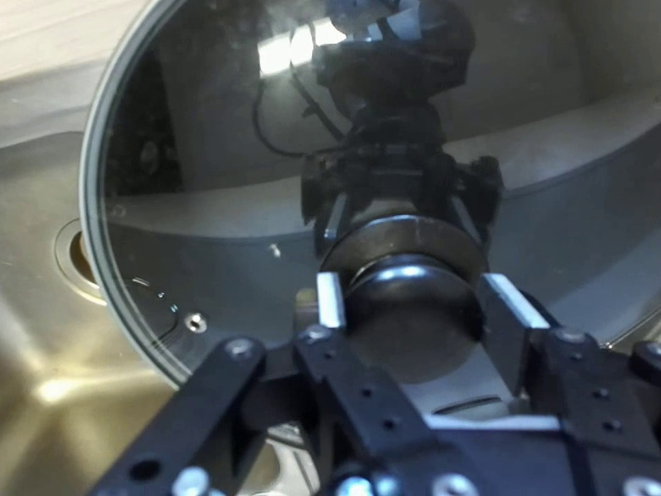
<question>Compare the depth of pixel (455, 251) and pixel (44, 397); which is closer to the camera?</question>
<answer>Pixel (455, 251)</answer>
<question>From the camera, how far is the black round knob near (411, 320)?</question>
<answer>15.7 centimeters</answer>
<question>Out of pixel (50, 207) and pixel (458, 230), which is closer in?</question>
<answer>Pixel (458, 230)</answer>
<question>What's the distance to pixel (56, 283) from the camera position?</question>
<answer>60.9 centimeters</answer>
<question>Report the depth value at pixel (22, 286).</question>
<answer>61.3 centimeters</answer>
<question>How far is pixel (460, 319) from where the picture was taken?</question>
<answer>15.9 centimeters</answer>
<question>how far pixel (455, 251) from the black round knob near (411, 320)</question>
<answer>3.1 centimeters</answer>
<question>How far from pixel (458, 230) is pixel (22, 286)?</question>
<answer>61.3 centimeters</answer>
